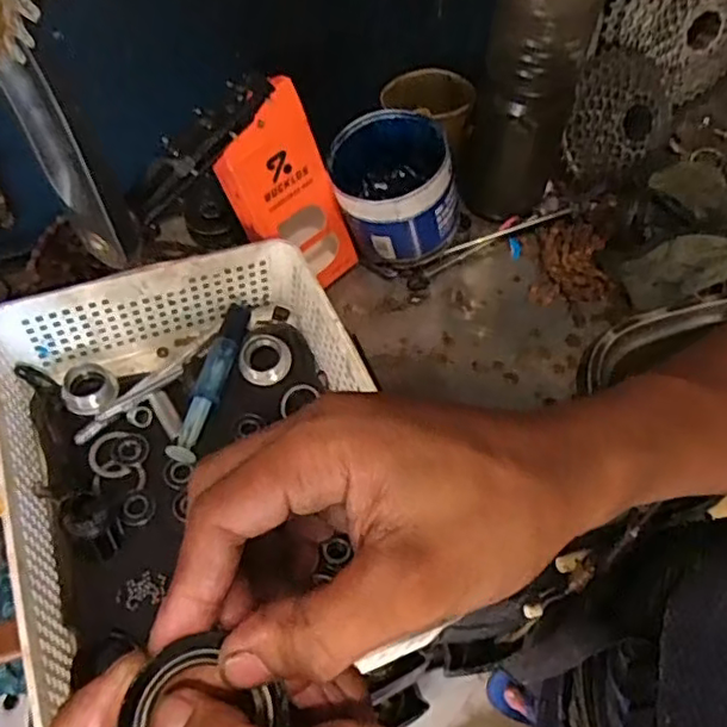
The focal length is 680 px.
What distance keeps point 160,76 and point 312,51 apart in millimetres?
129

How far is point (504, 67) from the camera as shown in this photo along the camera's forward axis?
51.1 cm

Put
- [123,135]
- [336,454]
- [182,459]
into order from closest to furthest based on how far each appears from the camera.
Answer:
[336,454] → [182,459] → [123,135]

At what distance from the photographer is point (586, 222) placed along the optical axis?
642 mm

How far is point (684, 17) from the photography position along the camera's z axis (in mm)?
618

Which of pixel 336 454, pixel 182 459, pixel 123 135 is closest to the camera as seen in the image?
pixel 336 454

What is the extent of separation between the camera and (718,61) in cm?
66.6

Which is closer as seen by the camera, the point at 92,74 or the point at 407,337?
the point at 92,74

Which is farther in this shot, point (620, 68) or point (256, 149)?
point (620, 68)

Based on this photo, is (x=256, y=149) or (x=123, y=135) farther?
(x=123, y=135)

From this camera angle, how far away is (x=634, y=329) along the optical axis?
0.570 meters

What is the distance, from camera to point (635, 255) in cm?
59.0

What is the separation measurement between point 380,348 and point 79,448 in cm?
26.0

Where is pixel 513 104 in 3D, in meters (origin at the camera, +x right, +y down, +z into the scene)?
(0.117, -0.202, 0.534)

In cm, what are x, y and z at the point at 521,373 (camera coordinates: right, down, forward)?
(13.5, 0.9, 58.4)

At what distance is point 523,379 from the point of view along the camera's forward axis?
0.580m

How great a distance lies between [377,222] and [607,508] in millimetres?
385

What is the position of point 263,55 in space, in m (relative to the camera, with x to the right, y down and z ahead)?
(-0.082, -0.255, 0.565)

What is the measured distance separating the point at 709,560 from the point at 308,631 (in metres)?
0.256

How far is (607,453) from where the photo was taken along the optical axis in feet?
0.731

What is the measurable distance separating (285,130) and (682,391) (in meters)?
0.374

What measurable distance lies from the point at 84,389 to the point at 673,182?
0.542 m

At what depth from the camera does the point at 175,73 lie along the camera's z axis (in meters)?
0.548
